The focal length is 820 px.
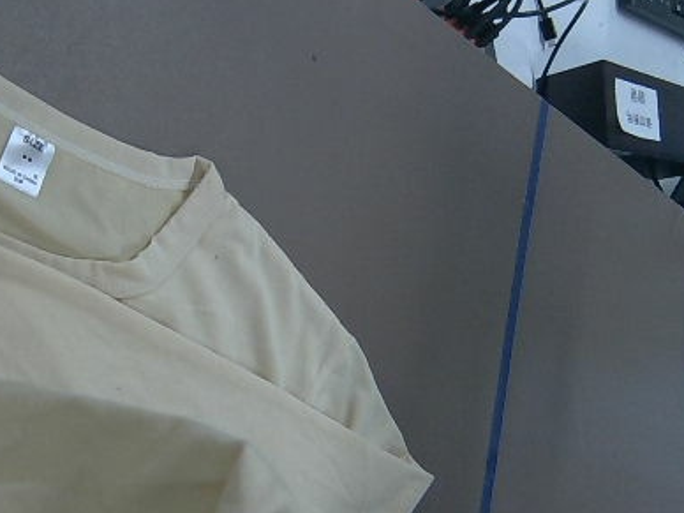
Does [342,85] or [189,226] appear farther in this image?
[342,85]

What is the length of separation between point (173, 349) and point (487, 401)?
249 millimetres

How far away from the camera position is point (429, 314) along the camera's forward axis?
20.41 inches

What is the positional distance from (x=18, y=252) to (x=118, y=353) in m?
0.064

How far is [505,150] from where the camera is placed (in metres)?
0.589

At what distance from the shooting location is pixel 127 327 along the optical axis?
0.367m

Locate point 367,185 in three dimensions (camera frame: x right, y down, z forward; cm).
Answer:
(1.5, -4.1, 49.0)

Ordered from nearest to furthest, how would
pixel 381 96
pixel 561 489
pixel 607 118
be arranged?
pixel 381 96
pixel 561 489
pixel 607 118

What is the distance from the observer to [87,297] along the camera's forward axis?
0.355 meters

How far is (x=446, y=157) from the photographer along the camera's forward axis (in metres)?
0.544

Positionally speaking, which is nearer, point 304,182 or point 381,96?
point 304,182

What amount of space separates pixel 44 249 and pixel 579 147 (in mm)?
447

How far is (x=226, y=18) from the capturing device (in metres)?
0.428

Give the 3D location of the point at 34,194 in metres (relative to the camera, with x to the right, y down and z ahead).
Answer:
(-0.132, -0.027, 0.344)

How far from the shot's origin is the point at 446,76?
552 mm

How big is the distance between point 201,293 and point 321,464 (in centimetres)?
11.5

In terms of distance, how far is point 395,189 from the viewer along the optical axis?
19.94 inches

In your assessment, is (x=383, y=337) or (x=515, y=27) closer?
(x=383, y=337)

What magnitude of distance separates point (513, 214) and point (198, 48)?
0.891 ft

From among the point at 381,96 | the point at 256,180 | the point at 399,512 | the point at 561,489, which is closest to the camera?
the point at 256,180

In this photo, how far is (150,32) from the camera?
39.4 cm

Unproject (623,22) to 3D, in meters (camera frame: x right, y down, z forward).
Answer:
(0.305, -0.256, 0.945)

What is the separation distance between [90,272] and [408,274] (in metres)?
0.214
